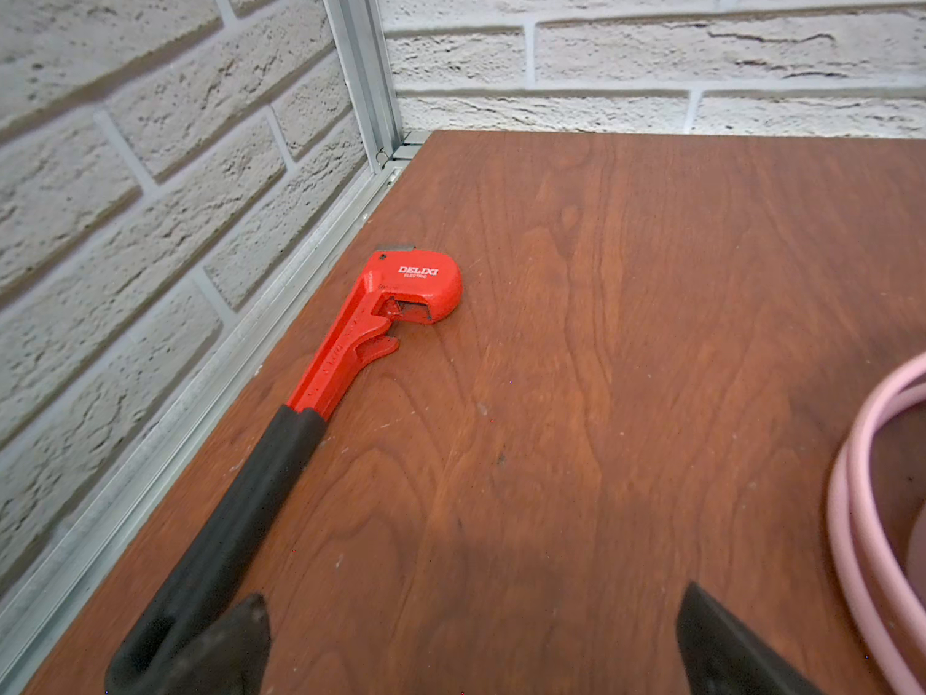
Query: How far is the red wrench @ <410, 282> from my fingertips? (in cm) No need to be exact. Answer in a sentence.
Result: I'd put it at 17 cm.
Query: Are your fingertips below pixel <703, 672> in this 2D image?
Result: No.
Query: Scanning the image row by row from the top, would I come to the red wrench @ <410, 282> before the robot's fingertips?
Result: Yes.
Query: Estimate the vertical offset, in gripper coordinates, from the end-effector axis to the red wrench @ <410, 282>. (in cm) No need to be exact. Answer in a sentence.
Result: You'd move 3 cm up.
